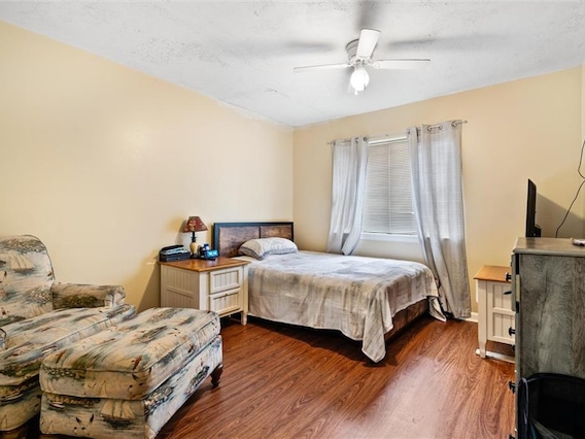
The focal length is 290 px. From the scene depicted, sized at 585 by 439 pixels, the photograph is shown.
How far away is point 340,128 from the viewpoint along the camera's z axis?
4332 millimetres

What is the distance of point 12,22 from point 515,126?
454 cm

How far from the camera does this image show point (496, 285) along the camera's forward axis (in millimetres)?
2349

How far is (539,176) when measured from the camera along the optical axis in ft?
9.38

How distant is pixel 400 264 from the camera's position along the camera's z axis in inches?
127

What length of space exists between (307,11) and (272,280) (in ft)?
7.69

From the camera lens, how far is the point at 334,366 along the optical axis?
7.50 ft

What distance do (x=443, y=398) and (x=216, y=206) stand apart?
3.03 meters

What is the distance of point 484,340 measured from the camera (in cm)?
237

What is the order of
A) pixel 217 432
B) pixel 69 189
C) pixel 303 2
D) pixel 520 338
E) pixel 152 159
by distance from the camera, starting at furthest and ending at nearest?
1. pixel 152 159
2. pixel 69 189
3. pixel 303 2
4. pixel 217 432
5. pixel 520 338

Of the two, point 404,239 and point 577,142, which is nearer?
point 577,142

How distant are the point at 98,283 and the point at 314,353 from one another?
206cm

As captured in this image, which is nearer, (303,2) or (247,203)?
(303,2)

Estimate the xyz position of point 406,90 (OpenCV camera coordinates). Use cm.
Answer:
(131, -148, 328)

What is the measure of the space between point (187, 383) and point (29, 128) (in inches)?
91.4

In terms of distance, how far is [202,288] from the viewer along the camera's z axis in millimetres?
2765

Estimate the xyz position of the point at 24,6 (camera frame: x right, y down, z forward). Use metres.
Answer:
(-1.87, -1.49, 2.15)

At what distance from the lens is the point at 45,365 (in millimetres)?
1506

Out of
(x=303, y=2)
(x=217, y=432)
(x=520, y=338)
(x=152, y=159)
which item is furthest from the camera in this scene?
(x=152, y=159)

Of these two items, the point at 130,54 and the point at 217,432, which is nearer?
the point at 217,432

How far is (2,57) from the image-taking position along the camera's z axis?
90.1 inches

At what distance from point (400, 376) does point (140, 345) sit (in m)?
1.75

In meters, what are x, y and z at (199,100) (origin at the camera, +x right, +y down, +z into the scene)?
(-1.10, -1.42, 3.55)
